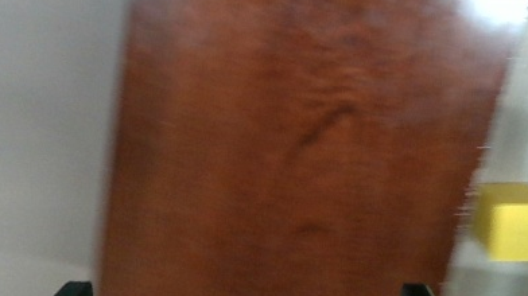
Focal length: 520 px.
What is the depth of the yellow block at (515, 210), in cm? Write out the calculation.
True size ≈ 6.5 cm
Edges: (515, 183), (515, 260)
Size in the image = 260 − 183 = 77 px
Distance = focal length × true size / size in the image = 520 × 6.5 / 77 = 43.9 cm
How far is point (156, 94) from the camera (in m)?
0.357
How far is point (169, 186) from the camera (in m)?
0.370
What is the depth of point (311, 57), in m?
0.348
